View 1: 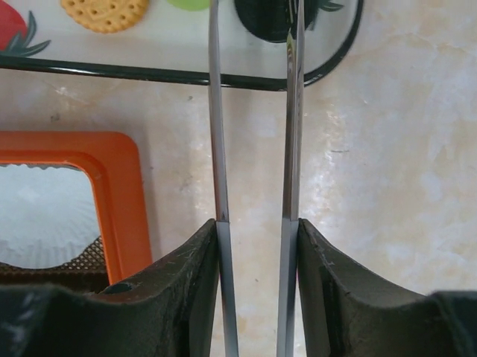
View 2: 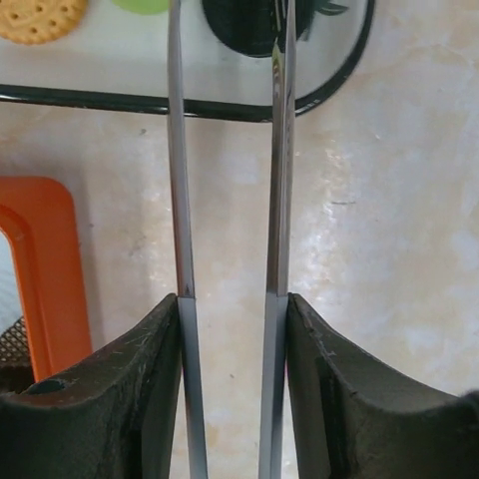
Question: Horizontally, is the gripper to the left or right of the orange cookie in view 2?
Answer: right

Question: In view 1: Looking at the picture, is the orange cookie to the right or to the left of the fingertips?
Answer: left

